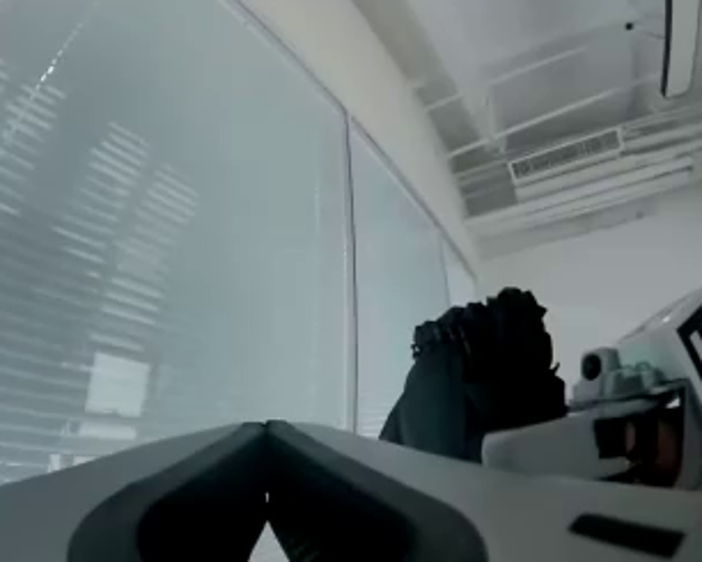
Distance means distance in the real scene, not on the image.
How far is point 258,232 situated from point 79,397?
0.508m

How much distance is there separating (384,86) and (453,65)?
764 mm

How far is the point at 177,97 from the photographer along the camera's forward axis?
0.618 m

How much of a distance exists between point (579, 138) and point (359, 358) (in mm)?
2705

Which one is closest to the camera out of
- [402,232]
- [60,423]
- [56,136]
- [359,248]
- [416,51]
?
[60,423]

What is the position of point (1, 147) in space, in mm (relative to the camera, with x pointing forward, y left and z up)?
(308, 478, 190)

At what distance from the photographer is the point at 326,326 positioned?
0.925 meters

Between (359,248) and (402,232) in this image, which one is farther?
(402,232)

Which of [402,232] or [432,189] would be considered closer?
[402,232]

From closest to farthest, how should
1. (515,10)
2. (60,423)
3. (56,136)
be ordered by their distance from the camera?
1. (60,423)
2. (56,136)
3. (515,10)

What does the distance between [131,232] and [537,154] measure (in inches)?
118.49

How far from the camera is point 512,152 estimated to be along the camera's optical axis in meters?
3.042

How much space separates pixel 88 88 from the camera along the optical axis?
438 mm

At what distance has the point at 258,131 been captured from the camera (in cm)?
83.4

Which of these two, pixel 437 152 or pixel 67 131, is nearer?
pixel 67 131

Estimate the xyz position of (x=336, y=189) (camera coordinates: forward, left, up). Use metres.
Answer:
(1.134, 0.044, 0.306)

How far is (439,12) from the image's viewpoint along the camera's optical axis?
6.371ft

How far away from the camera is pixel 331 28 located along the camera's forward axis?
1468 mm

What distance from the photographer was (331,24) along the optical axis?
1481 millimetres

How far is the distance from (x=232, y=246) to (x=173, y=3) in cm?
66.2

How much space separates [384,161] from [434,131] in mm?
1643

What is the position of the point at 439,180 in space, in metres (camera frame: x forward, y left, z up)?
(2.582, -0.678, 0.748)

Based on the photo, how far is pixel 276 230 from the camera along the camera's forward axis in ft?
2.696
